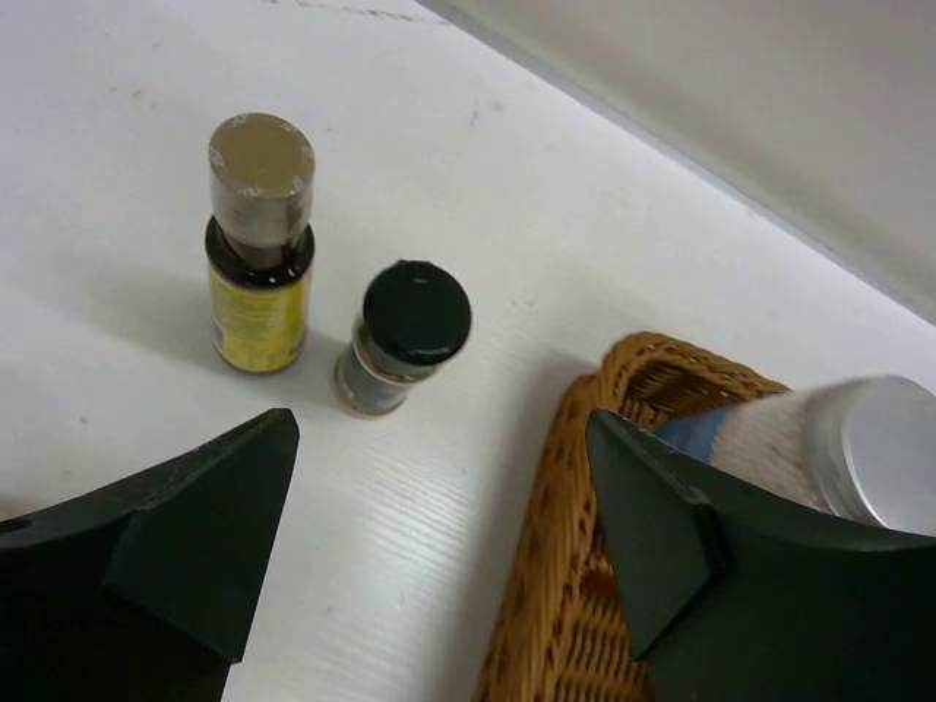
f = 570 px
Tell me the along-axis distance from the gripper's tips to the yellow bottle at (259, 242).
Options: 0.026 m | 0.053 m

0.053 m

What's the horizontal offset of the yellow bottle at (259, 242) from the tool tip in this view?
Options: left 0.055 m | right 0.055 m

left 0.055 m

